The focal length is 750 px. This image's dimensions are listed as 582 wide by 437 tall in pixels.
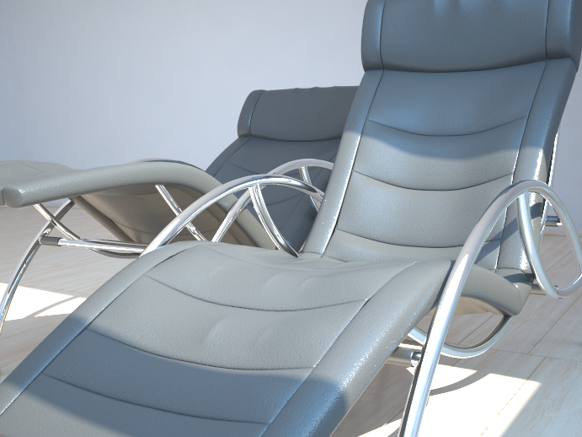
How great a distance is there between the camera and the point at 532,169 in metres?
2.04

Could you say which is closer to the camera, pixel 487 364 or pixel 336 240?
pixel 336 240

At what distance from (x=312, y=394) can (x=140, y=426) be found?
287 mm

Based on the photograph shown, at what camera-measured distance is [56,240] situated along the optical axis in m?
2.65

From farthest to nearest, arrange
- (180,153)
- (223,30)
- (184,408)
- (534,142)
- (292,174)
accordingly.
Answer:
(180,153) > (223,30) > (292,174) > (534,142) > (184,408)

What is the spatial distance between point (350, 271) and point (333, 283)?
72mm

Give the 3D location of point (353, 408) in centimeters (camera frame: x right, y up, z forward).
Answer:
(18, -54, 214)

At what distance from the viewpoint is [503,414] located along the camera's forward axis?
2050 mm

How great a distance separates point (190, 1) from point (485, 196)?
446 cm

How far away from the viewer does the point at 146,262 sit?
165 centimetres

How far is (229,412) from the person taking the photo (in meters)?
1.16

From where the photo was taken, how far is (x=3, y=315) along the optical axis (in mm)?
2591

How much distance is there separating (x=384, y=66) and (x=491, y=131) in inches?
20.2

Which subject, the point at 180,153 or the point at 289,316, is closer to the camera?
the point at 289,316

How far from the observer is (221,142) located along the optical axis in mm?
6018

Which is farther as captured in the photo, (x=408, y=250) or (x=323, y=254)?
(x=323, y=254)

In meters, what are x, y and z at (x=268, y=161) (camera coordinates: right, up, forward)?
(-0.10, 0.25, 3.34)

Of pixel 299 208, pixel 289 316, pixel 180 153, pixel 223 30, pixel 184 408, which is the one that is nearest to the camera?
pixel 184 408

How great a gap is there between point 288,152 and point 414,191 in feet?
3.89

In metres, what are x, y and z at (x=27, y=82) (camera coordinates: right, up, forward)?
(-2.50, 1.29, 7.18)

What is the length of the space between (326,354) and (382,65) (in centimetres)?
168

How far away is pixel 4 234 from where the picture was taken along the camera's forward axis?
5669 mm

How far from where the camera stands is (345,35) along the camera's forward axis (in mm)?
5275
